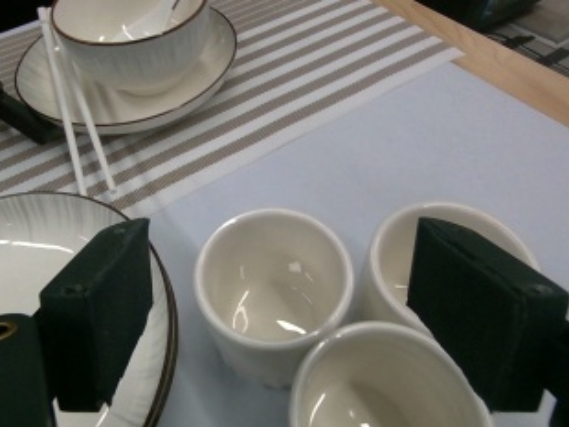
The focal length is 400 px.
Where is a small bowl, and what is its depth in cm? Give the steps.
Position in the image: (140, 66)
Edges: (65, 47), (202, 47)
Size in pixels = 202 − 65 = 137 px
Physical size ≈ 9.4 cm
Distance = focal length × physical size / size in pixels = 400 × 9.4 / 137 = 27.4 cm
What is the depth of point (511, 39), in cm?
146.0
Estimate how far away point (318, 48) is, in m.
0.36
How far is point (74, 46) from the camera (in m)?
0.27
